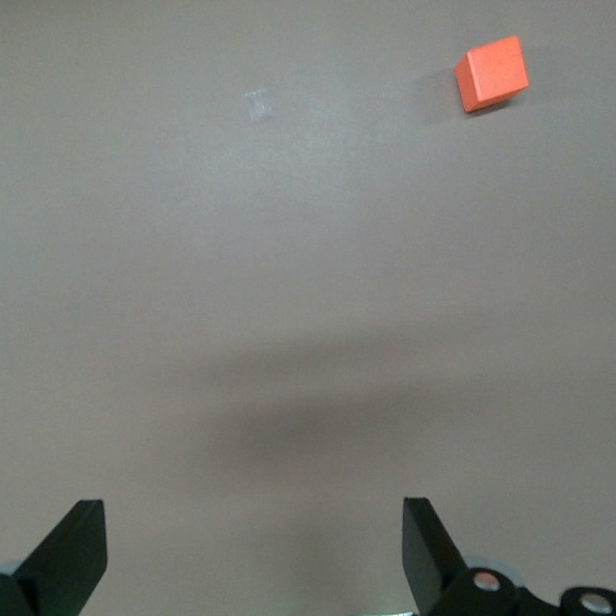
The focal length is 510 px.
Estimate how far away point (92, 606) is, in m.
0.660
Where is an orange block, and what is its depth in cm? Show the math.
Position in the image: (489, 72)
Opposite edges: (482, 45), (500, 100)
Span in pixels = √((500 - 482)² + (100 - 45)²) = 58 px
True span ≈ 5.5 cm
Distance = focal length · true span / span in pixels = 510 · 5.5 / 58 = 48.4 cm
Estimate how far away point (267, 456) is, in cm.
61.0
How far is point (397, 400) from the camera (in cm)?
58.8
